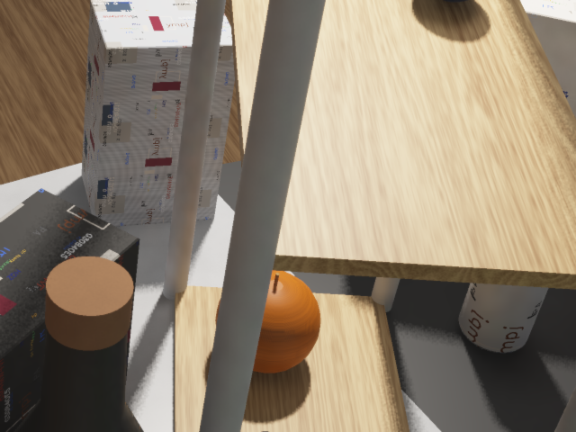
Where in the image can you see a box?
(146, 110)

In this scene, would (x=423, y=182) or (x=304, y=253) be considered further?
(x=423, y=182)

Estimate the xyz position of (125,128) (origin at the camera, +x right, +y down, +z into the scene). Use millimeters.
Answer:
(-117, -63, 818)

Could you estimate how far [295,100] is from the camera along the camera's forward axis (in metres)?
0.36

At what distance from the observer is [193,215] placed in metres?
0.78

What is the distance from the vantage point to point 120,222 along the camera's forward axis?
874 millimetres

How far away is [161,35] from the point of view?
2.602ft

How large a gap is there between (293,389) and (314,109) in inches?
12.56

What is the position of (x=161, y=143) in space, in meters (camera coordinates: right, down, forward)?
(-0.093, -0.053, 0.836)

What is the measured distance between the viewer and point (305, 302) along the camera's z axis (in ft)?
2.44

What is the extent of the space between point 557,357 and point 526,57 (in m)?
0.35

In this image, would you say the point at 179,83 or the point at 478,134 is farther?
the point at 179,83

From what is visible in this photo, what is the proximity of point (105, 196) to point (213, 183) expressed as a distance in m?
0.08

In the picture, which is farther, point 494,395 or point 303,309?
point 494,395

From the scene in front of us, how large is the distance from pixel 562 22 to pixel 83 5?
7.566 feet

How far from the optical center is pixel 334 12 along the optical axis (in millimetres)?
560

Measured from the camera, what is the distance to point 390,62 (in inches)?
20.90

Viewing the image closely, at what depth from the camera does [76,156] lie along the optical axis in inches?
96.66
